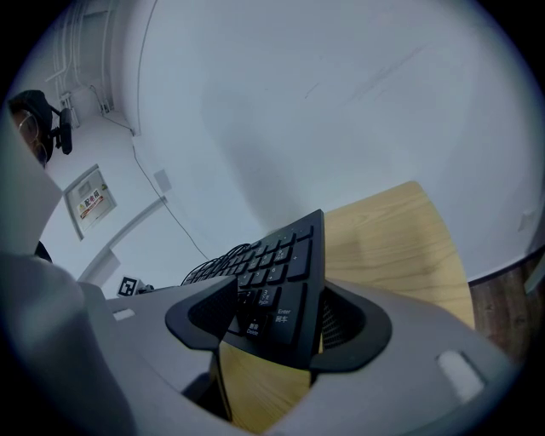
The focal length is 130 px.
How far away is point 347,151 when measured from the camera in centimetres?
23.2

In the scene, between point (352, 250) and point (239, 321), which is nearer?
point (239, 321)

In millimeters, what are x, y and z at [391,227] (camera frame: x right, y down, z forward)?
(199, 21, 171)

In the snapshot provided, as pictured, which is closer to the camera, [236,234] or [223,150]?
[223,150]

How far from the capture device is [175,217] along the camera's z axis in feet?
2.67

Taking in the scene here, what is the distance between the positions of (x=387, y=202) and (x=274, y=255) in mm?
259

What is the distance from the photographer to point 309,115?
22.2 cm

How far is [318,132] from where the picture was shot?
0.24 metres

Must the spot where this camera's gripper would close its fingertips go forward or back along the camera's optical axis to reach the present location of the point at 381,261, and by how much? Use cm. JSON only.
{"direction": "forward", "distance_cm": 4.1}

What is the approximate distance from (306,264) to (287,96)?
314 mm

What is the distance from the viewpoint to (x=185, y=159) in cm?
50.9

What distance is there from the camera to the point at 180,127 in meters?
0.40

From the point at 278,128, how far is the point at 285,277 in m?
0.31

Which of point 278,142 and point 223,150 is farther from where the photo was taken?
point 223,150

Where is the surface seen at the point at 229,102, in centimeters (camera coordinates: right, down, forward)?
(-11.8, -30.6, 27.1)

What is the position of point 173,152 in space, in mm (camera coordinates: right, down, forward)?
(-510, -320, 519)

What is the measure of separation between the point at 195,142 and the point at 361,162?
55.6 cm

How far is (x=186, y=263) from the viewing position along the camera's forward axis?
80.5 cm

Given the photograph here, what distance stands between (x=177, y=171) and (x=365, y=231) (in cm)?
84.9

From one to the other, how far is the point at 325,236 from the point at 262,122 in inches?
12.42

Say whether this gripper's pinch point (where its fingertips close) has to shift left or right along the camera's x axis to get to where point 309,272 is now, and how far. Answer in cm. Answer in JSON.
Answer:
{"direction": "right", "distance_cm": 3.7}

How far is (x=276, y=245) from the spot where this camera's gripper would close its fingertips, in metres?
0.04

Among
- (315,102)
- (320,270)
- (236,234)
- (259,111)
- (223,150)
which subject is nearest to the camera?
(320,270)

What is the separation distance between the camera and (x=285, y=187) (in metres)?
0.37

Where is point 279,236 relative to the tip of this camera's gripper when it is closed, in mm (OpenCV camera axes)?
(14, -29, 39)

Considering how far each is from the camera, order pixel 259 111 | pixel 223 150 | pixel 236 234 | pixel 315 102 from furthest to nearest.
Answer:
pixel 236 234 > pixel 223 150 > pixel 259 111 > pixel 315 102

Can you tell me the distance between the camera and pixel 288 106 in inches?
8.97
